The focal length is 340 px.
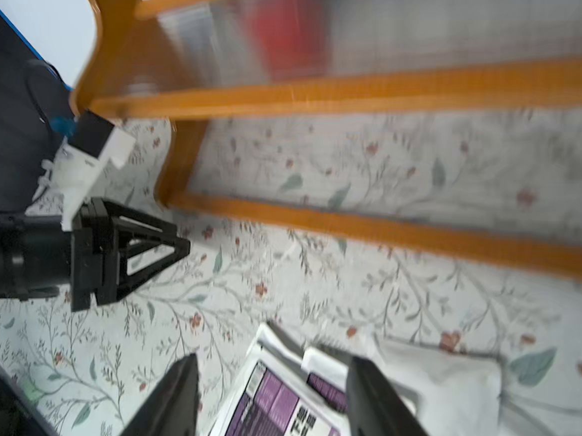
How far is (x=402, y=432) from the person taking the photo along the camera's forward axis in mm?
74

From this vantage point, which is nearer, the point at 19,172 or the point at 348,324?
the point at 348,324

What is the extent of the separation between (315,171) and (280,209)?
59 mm

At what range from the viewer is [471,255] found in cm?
27.0

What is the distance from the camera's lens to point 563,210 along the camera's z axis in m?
0.270

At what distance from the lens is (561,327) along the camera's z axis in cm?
25.3

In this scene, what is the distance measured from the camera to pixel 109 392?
40.8 centimetres

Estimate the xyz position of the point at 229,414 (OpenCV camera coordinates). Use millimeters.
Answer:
(-58, 168, 326)

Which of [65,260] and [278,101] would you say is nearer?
[278,101]

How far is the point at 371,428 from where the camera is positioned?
0.283 feet

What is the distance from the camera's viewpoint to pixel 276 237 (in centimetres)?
37.3

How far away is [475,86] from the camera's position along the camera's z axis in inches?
6.46

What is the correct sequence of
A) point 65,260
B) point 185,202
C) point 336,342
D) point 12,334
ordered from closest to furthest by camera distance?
point 65,260 < point 336,342 < point 185,202 < point 12,334

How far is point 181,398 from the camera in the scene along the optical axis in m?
0.080

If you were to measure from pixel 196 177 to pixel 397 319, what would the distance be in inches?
11.78

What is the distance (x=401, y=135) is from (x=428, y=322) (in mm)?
169

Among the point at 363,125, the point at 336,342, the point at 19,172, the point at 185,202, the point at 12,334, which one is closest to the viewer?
the point at 336,342

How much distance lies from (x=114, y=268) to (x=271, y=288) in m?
0.152

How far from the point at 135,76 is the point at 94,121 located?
0.076 metres

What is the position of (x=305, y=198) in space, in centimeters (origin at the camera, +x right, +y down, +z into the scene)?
(1.5, -2.1, 37.2)

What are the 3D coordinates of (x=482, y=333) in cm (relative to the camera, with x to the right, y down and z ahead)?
(14.5, 8.1, 27.1)

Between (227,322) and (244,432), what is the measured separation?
0.313ft

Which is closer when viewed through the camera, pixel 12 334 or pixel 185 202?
pixel 185 202
